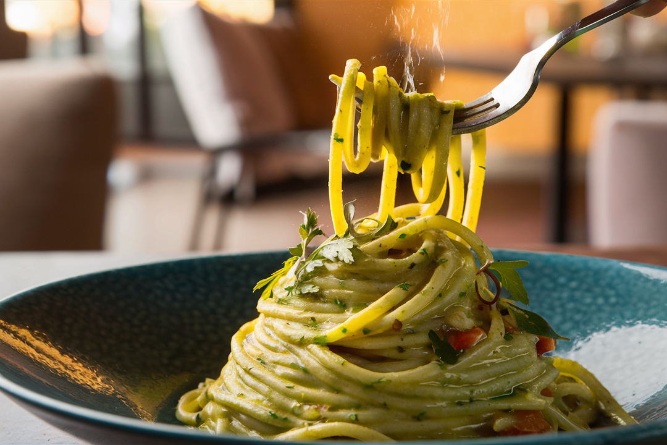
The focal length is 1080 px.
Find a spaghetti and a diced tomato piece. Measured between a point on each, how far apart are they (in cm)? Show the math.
Spaghetti: pixel (398, 307), depth ≈ 32.4 cm
Diced tomato piece: pixel (527, 424), depth ≈ 31.2 cm
Gap in the image plane ≈ 5.0 cm
Depth gap = 32.4 - 31.2 = 1.2 cm
Total distance = √(gap in the image plane² + depth gap²) = √(5.0² + 1.2²) = 5.1 cm
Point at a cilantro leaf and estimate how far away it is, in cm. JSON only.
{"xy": [533, 323], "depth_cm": 33.2}
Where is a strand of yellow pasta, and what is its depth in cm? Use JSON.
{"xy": [341, 141], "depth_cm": 33.8}
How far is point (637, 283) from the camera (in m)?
0.39
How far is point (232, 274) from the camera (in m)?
0.41
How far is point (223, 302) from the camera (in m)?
0.40
